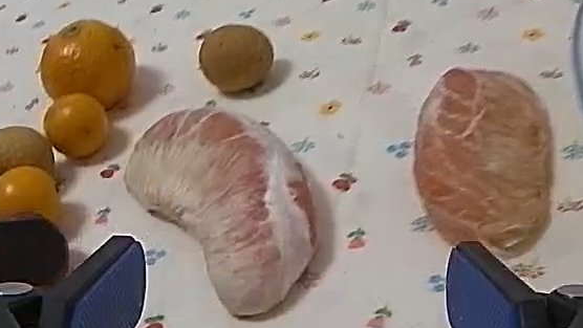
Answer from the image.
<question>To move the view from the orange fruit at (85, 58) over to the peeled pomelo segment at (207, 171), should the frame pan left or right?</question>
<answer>right</answer>
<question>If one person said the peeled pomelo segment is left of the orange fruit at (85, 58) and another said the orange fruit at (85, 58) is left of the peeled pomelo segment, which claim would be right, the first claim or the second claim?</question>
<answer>the second claim</answer>
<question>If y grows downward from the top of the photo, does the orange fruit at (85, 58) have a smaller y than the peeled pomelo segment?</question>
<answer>yes</answer>
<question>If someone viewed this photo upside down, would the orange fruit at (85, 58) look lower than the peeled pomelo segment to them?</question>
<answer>yes</answer>
